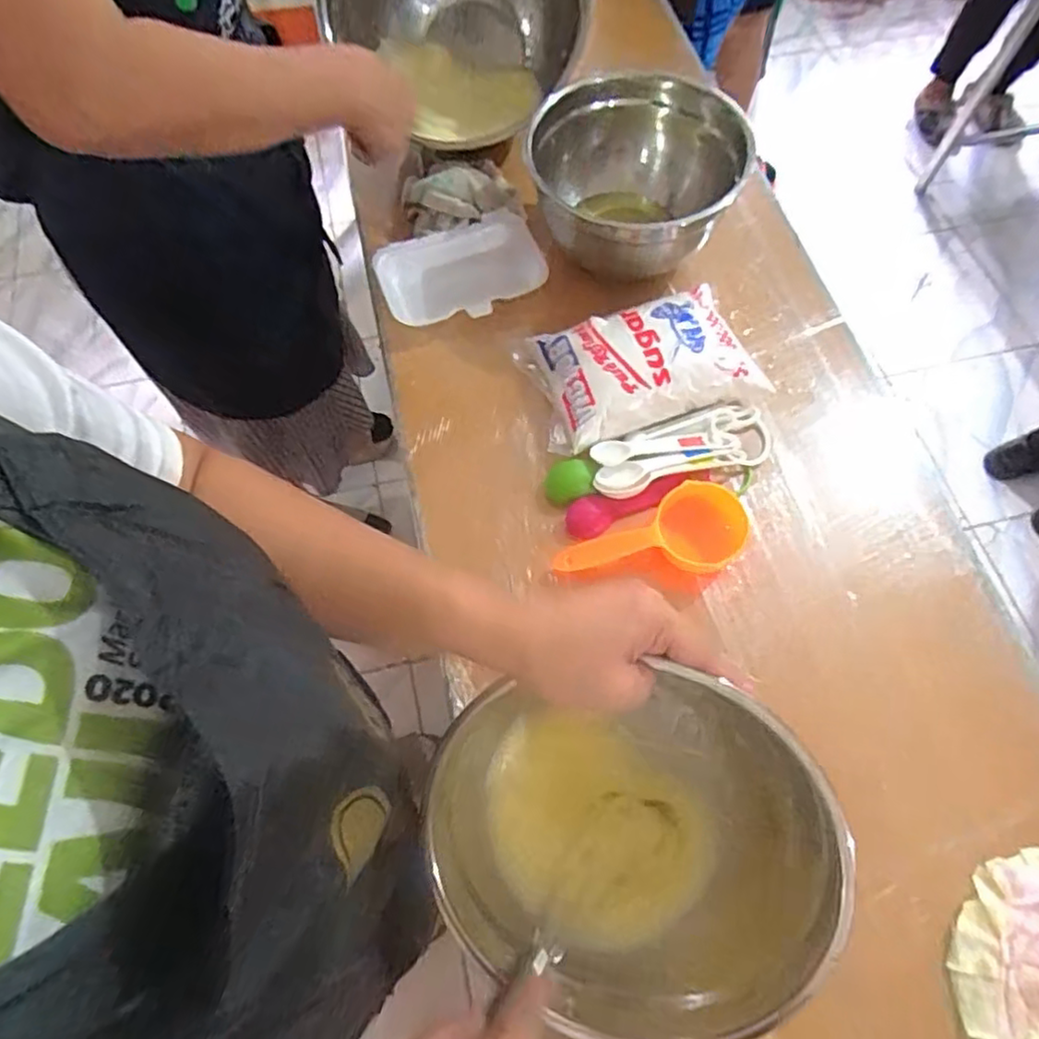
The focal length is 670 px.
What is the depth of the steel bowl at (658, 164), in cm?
68.5
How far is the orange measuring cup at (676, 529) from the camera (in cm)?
58.4
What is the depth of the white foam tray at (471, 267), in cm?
71.0
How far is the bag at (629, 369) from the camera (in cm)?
63.5
